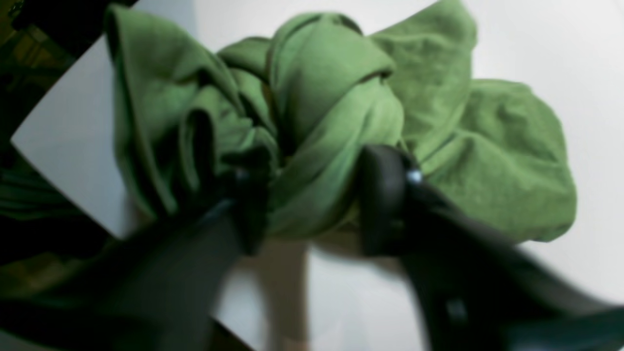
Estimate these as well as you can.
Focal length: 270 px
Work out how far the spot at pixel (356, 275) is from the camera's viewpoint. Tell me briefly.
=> Close to 17.2 centimeters.
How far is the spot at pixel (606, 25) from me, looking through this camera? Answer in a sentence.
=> It's roughly 21.4 centimeters from the lens.
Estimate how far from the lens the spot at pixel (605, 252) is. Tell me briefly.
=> 17.6 centimeters or so.
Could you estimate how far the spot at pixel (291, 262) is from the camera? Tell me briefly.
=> About 17.2 centimeters.
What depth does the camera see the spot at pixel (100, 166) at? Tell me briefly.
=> Somewhere near 18.3 centimeters.
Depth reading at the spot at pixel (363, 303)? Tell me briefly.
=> Roughly 16.8 centimeters from the viewpoint.
